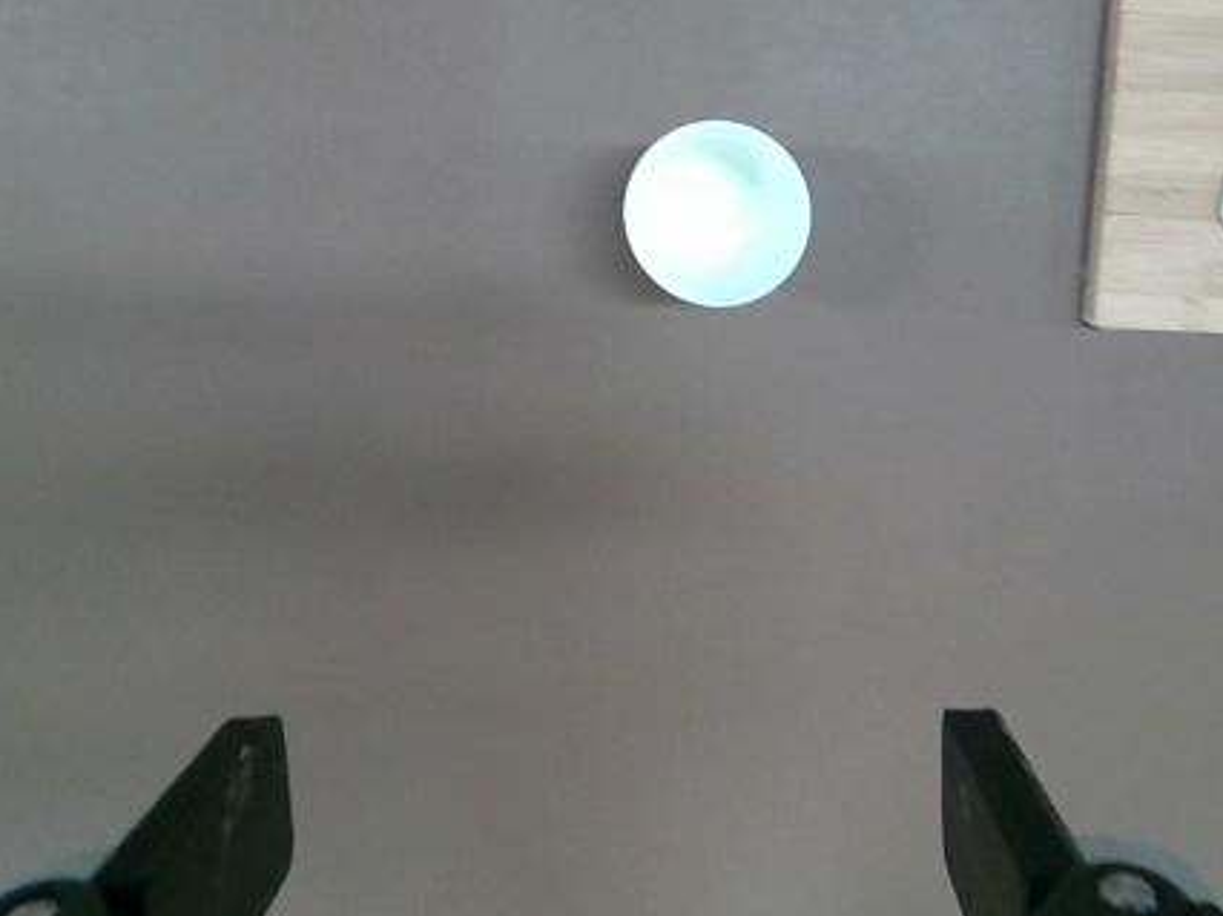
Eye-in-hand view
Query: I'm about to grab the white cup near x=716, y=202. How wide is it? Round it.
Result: approx. 8 centimetres
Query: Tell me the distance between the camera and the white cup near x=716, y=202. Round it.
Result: approx. 51 centimetres
